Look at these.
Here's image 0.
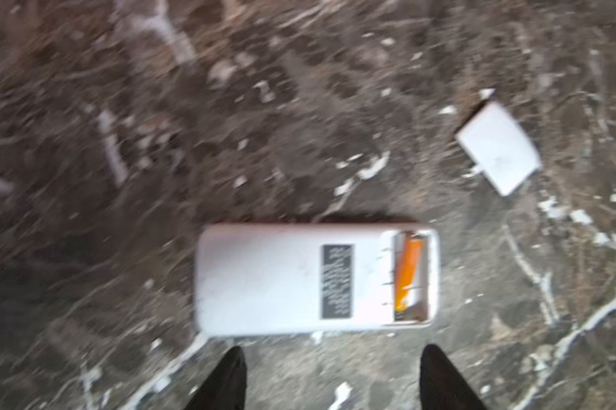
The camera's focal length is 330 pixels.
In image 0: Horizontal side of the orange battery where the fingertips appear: left
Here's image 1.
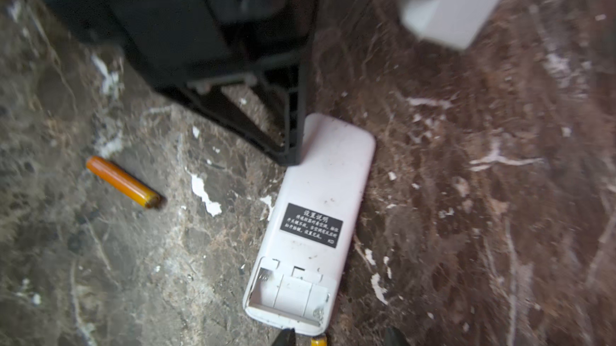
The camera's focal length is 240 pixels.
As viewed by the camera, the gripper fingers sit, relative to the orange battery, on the right.
